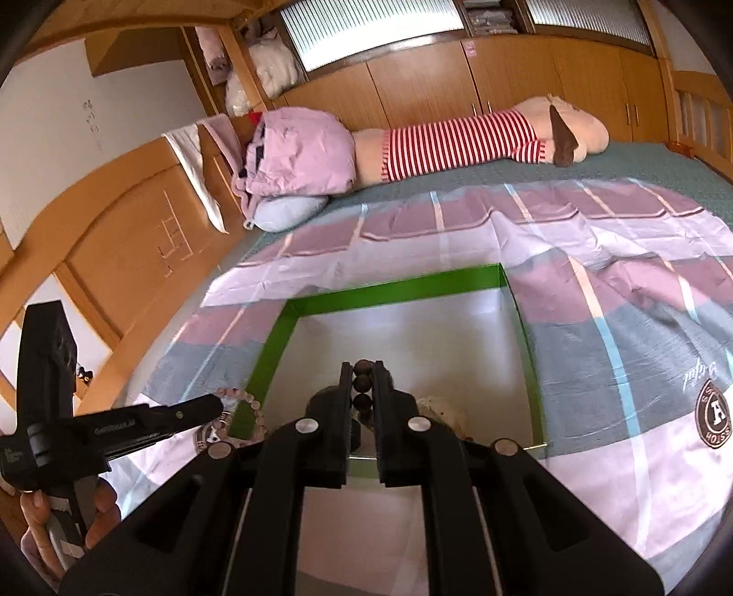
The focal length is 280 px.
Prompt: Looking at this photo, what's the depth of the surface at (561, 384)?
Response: about 22.1 cm

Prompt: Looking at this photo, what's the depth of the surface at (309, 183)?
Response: about 73.2 cm

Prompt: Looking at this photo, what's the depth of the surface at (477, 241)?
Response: about 45.9 cm

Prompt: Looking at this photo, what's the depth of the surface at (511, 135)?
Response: about 68.1 cm

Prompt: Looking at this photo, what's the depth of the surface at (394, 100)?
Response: about 90.3 cm

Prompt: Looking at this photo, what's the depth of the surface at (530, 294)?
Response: about 32.4 cm

